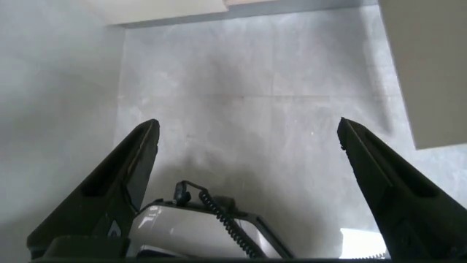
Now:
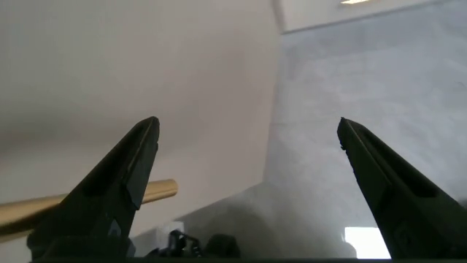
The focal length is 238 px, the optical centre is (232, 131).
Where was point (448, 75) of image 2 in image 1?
out of view
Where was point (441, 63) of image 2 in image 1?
out of view
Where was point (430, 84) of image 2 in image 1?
out of view
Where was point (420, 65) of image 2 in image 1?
out of view
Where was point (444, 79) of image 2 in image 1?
out of view
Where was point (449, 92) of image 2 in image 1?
out of view
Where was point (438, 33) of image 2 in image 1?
out of view
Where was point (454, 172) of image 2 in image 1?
out of view
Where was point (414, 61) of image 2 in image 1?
out of view
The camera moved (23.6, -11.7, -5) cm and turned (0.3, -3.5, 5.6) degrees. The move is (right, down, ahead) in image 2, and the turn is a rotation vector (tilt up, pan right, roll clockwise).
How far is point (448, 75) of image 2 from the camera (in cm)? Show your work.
Match in image 1: out of view, so can't triangulate
Depth ~ 60.1 cm
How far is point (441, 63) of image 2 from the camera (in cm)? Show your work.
Match in image 1: out of view, so can't triangulate
Depth ~ 60.7 cm
